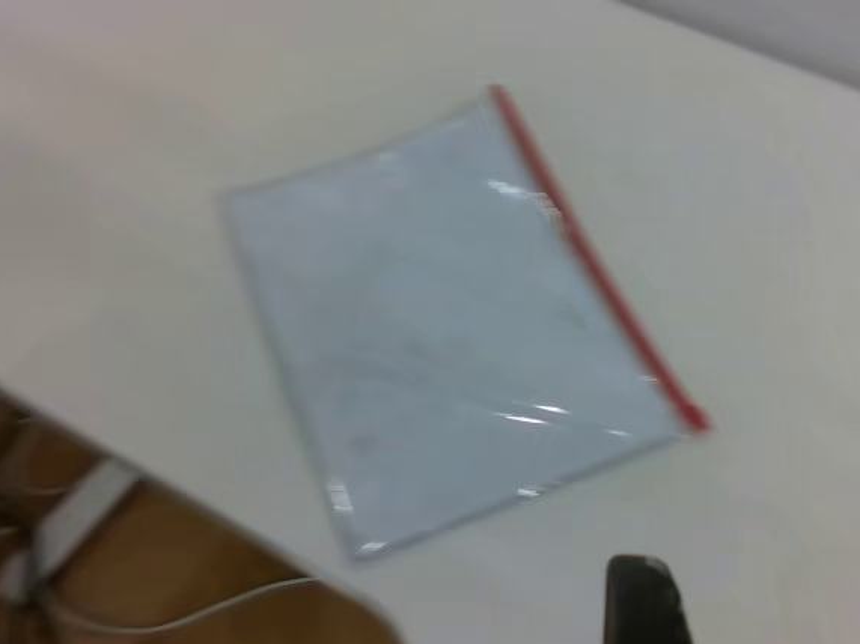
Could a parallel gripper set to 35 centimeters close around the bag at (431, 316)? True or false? True
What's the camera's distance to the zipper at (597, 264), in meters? About 0.646 meters from the camera.
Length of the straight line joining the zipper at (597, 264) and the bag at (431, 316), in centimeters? Just about 12.5 centimeters.
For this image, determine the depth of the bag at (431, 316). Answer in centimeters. Approximately 61.9 centimeters.
